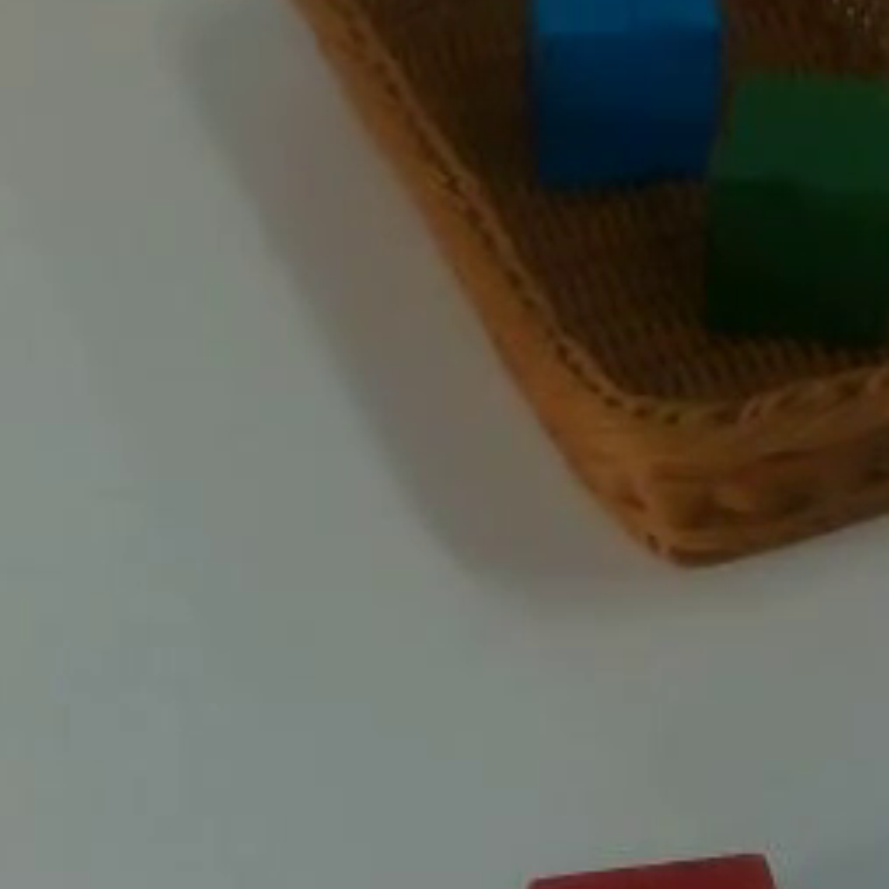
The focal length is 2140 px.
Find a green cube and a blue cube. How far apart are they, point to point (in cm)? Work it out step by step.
Green cube: pixel (810, 194), depth: about 54.6 cm
Blue cube: pixel (624, 5), depth: about 59.9 cm
Difference across the image: about 7.8 cm
Depth difference = 59.9 - 54.6 = 5.3 cm
Straight-line distance = sqrt(difference across the image^2 + depth difference^2) = sqrt(7.8^2 + 5.3^2) = 9.4 cm
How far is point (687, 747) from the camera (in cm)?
51.1
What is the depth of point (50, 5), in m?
0.72
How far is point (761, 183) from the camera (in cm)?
54.8
